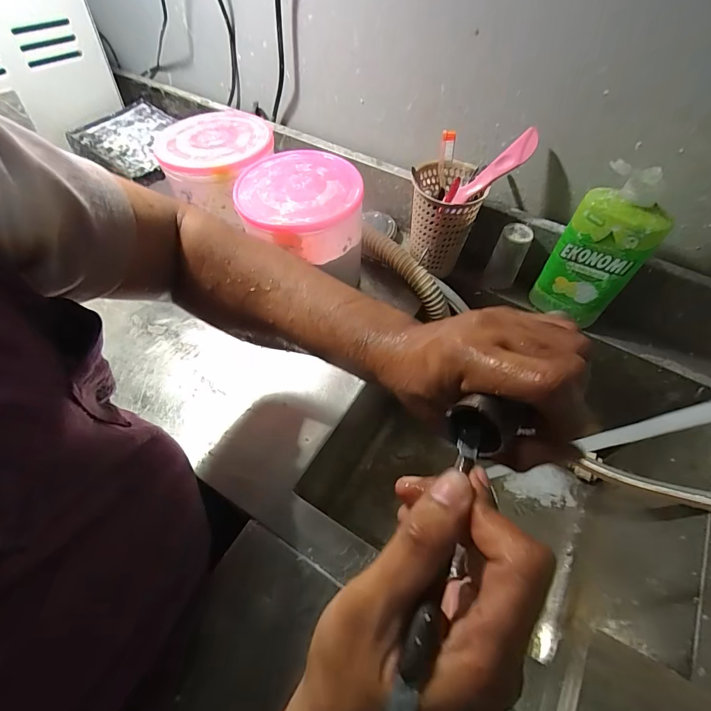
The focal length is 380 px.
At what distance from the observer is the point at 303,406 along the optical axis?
49.0 cm

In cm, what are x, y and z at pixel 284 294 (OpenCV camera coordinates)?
(-5.6, -4.8, 29.8)

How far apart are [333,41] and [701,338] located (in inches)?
25.79

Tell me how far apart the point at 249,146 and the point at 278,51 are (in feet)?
0.768

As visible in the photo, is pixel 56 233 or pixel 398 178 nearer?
pixel 56 233

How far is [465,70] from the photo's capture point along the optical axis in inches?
19.25

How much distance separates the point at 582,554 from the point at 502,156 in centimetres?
64.7

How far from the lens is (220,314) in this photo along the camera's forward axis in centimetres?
32.5

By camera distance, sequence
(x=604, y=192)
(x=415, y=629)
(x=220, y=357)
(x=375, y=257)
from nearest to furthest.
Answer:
(x=415, y=629) → (x=604, y=192) → (x=220, y=357) → (x=375, y=257)

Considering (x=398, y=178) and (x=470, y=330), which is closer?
(x=470, y=330)

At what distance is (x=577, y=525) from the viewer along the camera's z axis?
69.0cm

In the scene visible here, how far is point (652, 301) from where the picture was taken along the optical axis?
0.514 meters

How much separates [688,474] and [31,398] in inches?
26.07

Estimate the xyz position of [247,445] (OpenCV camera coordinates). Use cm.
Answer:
(-12.7, 10.6, 45.4)

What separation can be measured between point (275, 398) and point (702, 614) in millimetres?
492

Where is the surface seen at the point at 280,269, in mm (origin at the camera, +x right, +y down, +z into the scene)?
(-61, -70, 310)

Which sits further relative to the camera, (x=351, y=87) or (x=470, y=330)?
(x=351, y=87)

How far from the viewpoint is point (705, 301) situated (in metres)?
0.482

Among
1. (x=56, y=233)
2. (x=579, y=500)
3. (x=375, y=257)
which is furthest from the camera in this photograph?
(x=579, y=500)

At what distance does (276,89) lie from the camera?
671 millimetres

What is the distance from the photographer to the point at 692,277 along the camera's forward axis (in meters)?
0.476

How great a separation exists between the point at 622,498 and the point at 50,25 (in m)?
1.205

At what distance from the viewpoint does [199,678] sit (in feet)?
1.131
